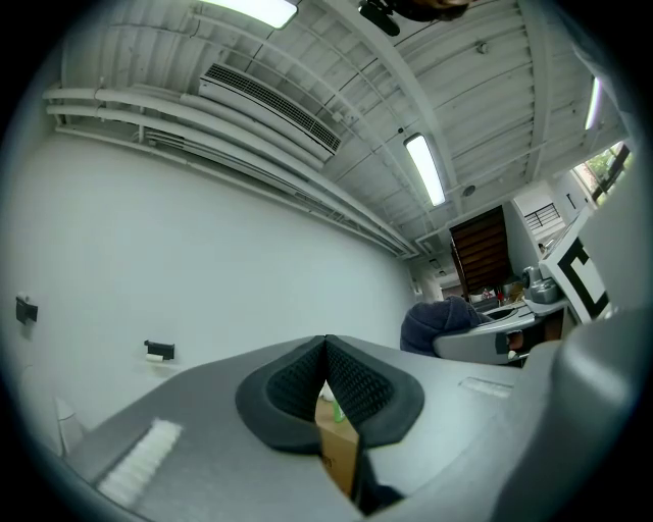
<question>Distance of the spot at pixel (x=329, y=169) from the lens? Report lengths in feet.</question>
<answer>About 5.7 ft.</answer>
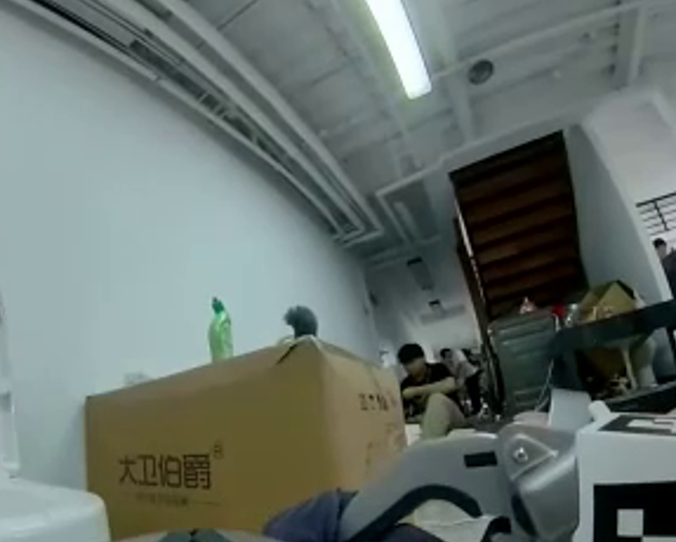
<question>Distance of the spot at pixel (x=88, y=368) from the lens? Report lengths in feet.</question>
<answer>About 3.1 ft.</answer>
